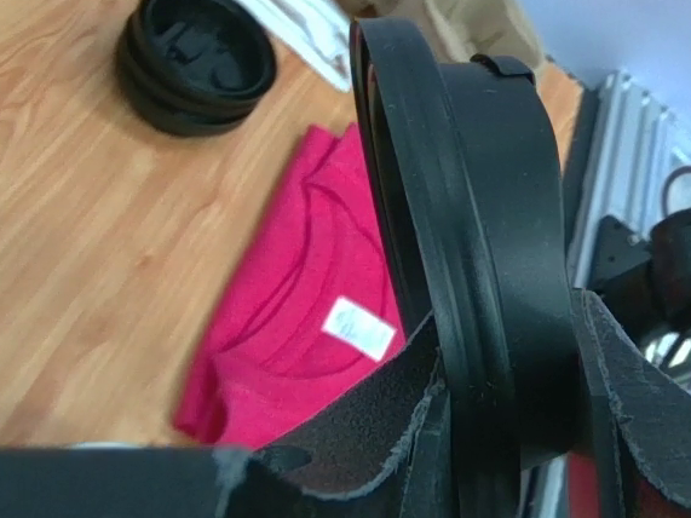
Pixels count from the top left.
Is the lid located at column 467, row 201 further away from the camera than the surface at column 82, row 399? No.
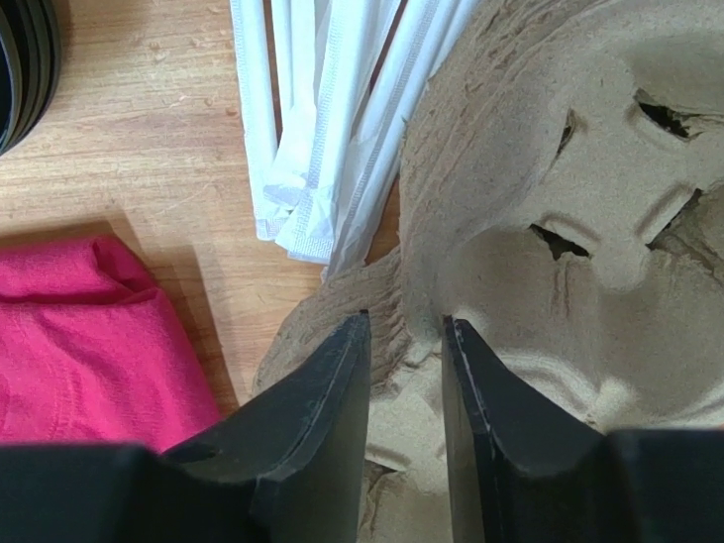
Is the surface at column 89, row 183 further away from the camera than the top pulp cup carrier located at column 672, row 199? Yes.
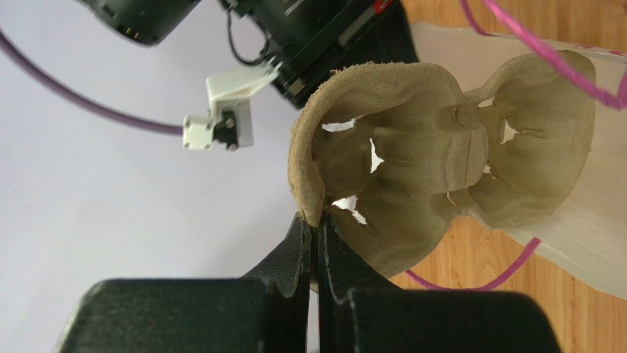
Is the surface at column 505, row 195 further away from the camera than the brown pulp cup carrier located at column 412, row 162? Yes.
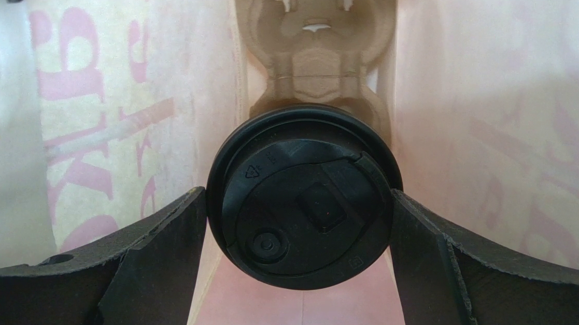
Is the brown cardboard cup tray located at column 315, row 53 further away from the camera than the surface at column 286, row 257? Yes.
